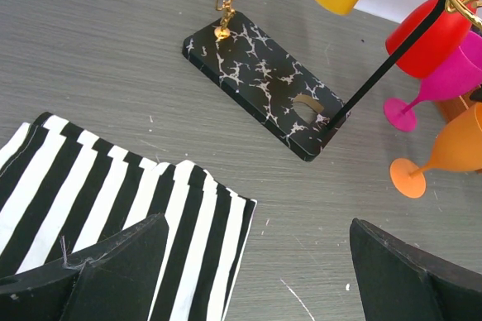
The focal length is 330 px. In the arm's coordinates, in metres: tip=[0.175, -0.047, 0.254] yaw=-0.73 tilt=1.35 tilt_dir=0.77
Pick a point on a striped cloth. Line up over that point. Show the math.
Striped cloth: at (73, 189)
Going straight down, the gripper lands at: (188, 292)
Offset right in the image ≈ -0.136 m
Offset up in the image ≈ 0.100 m
Image right, in the arm's axes = (cos(yaw), sin(yaw)) = (cos(-0.73), sin(-0.73)) = (0.745, -0.667)
Image up, in the arm's axes = (-sin(yaw), cos(yaw)) = (0.667, 0.745)
Move = offset right × image right + offset up × image up = -0.136 × (0.745, -0.667) + 0.100 × (0.667, 0.745) = (-0.035, 0.165) m
New position = tip + move = (0.175, -0.047) + (-0.035, 0.165) = (0.140, 0.118) m
Distance to move = √((-0.035)² + 0.165²) = 0.169 m
Lined up already (within 0.02 m)? 0.169 ≥ 0.02, so no
